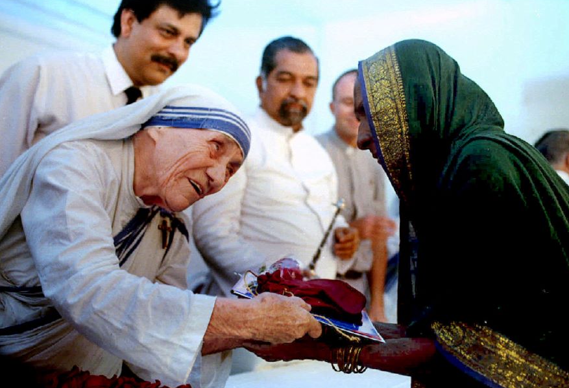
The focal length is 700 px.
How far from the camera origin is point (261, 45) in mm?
5807

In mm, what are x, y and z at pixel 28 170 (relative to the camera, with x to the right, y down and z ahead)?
(-847, -77, 2317)

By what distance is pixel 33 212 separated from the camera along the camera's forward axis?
2.22 metres

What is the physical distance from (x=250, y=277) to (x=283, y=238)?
1597 millimetres

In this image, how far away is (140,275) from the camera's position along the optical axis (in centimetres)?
270

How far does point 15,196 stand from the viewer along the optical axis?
2.30 metres

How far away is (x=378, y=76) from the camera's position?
230 centimetres

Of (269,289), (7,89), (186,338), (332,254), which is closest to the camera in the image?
(186,338)

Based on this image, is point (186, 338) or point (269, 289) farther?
point (269, 289)

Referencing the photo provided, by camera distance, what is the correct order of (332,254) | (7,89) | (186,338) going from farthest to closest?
1. (332,254)
2. (7,89)
3. (186,338)

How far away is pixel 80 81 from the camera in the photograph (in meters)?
3.40

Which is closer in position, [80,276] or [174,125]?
[80,276]

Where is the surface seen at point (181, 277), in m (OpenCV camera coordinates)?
(-0.43, 0.35, 2.89)

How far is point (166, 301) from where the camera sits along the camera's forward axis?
2027mm

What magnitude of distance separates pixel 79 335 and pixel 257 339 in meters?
0.79

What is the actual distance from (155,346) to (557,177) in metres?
1.31

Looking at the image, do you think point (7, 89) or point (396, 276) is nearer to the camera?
point (7, 89)

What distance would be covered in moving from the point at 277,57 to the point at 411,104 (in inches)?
94.1

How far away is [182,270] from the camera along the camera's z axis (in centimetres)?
289

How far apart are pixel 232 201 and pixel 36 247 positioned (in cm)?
178

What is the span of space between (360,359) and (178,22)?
2169 mm

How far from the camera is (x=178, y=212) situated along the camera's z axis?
8.98 ft

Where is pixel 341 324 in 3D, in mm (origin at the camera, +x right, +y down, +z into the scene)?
(184, 422, 2228)
